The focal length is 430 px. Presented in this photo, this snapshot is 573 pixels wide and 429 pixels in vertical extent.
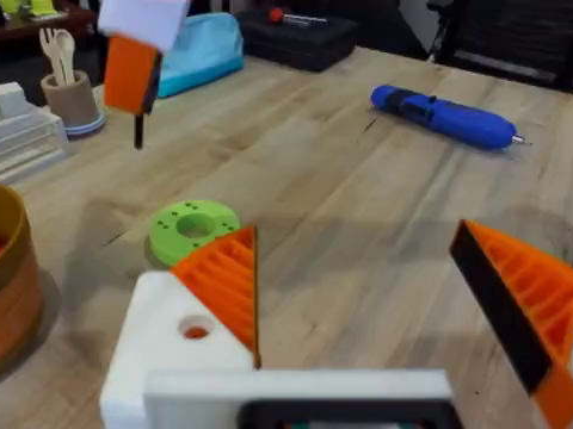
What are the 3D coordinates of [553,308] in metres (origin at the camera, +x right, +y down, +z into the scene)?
(0.079, 0.028, 0.135)

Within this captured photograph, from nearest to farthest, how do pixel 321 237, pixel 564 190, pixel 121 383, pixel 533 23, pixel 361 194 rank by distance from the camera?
pixel 121 383 < pixel 321 237 < pixel 361 194 < pixel 564 190 < pixel 533 23

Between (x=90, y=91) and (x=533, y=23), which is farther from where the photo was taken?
(x=533, y=23)

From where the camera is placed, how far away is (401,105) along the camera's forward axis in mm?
659

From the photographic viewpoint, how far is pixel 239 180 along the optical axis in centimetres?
51.1

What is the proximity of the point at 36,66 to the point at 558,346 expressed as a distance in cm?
349.0

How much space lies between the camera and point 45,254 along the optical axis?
39.0 centimetres

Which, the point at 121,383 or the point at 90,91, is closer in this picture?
the point at 121,383

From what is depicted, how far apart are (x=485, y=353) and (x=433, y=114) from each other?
0.38 meters

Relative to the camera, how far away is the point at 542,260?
0.15 metres

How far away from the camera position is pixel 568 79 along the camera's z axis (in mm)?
1600

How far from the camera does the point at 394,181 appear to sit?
1.766 ft

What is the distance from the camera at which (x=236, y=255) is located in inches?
7.43

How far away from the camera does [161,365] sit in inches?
5.45

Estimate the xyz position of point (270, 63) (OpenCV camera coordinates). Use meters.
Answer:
(-0.032, -0.287, 0.830)

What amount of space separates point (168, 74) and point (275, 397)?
64.1 cm

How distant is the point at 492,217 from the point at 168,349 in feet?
1.45

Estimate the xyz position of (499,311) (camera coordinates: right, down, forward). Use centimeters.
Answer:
(6.9, 3.2, 14.8)

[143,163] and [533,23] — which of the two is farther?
[533,23]

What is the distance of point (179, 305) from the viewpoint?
0.532ft

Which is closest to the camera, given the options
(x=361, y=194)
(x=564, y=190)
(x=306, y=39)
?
(x=361, y=194)

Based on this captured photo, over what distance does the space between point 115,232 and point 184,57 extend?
1.256ft

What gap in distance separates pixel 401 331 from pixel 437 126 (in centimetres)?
37.6
